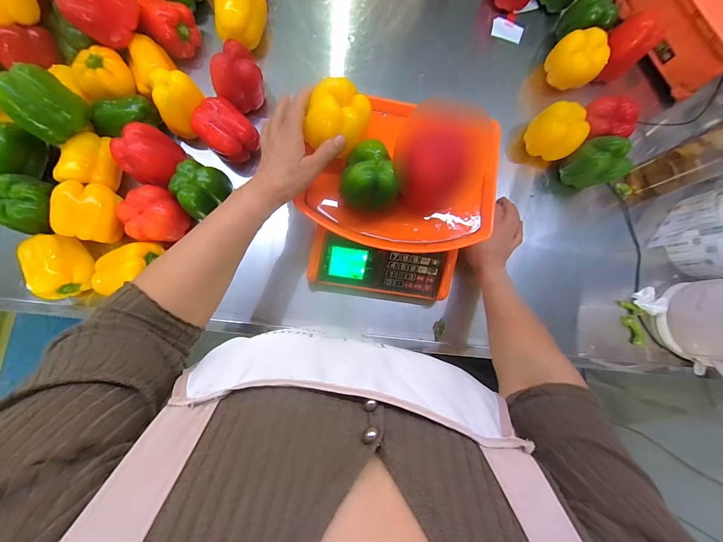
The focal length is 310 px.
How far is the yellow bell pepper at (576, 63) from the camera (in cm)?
58.4
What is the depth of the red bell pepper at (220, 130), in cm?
50.9
